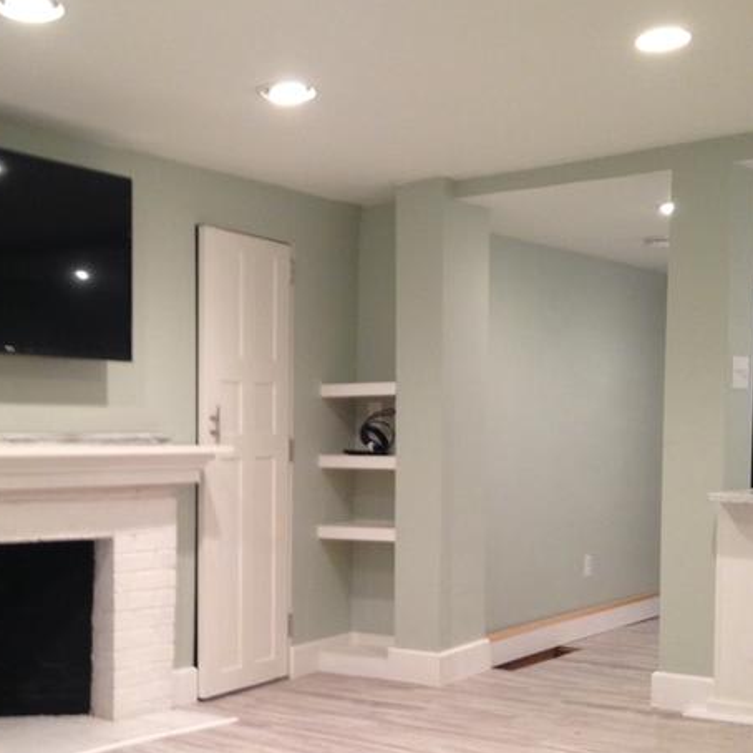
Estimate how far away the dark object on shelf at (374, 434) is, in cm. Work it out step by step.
Opposite edges: (381, 407), (380, 456)
Real size ≈ 23.4 cm
Size in the image = sqrt((381 - 380)^2 + (456 - 407)^2) = 49 px
Focal length ≈ 1200 px
Distance = focal length * real size / size in the image = 1200 * 23.4 / 49 = 573.1 cm
